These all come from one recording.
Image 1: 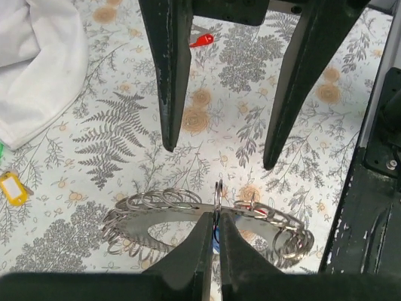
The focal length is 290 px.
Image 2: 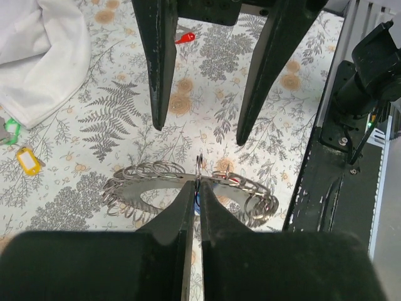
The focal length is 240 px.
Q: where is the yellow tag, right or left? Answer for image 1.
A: Left
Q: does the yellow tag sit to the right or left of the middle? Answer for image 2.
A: Left
